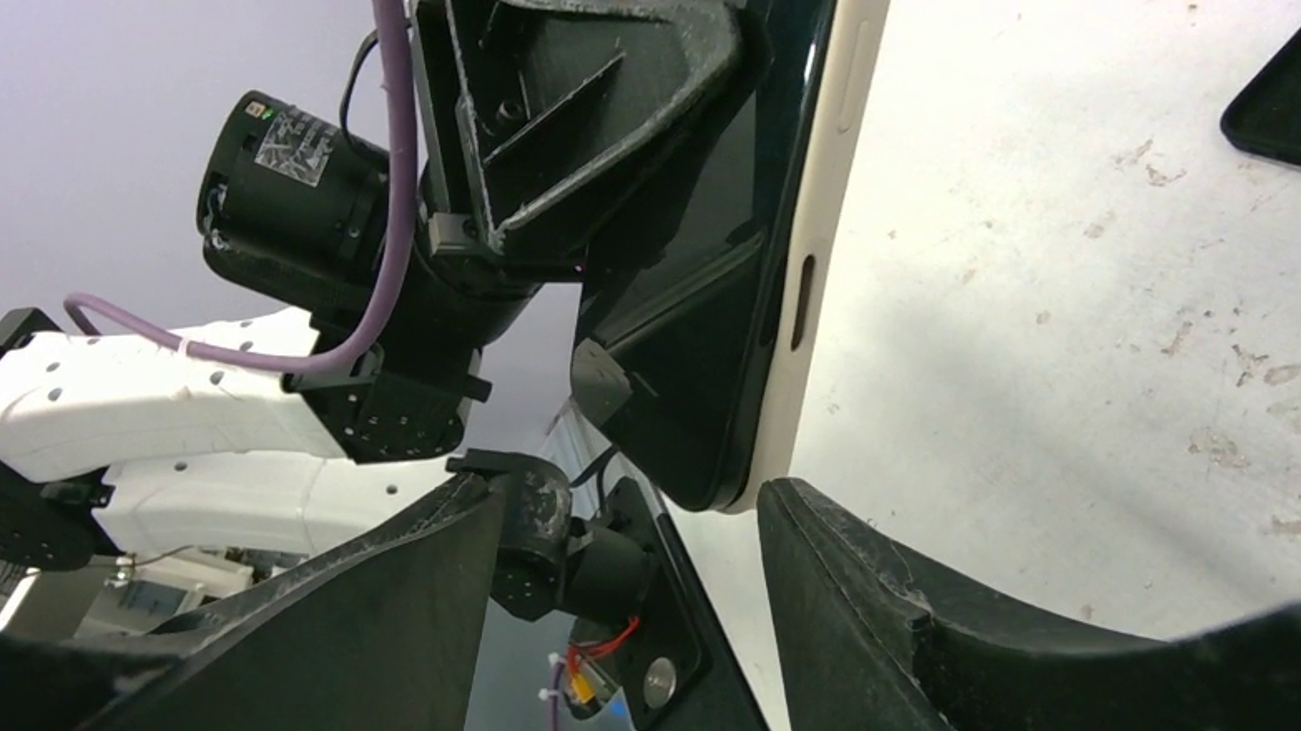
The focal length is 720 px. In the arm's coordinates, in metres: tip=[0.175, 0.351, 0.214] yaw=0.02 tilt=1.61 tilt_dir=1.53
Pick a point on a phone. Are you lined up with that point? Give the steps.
Phone: at (711, 250)
Where the gripper would land if it went straight down: (705, 521)
Error right in the image ≈ 0.038 m
Error up in the image ≈ 0.033 m
Image right, in the arm's axes = (cos(yaw), sin(yaw)) = (cos(0.02), sin(0.02)) = (1.000, 0.020)
Image up, in the arm's axes = (-sin(yaw), cos(yaw)) = (-0.020, 1.000)
Move = error right × image right + error up × image up = 0.038 × (1.000, 0.020) + 0.033 × (-0.020, 1.000) = (0.037, 0.034) m
Target = tip + move = (0.175, 0.351) + (0.037, 0.034) = (0.212, 0.385) m
Length of the move = √(0.037² + 0.034²) = 0.050 m
Lined up (within 0.02 m)? 0.050 ≥ 0.02, so no
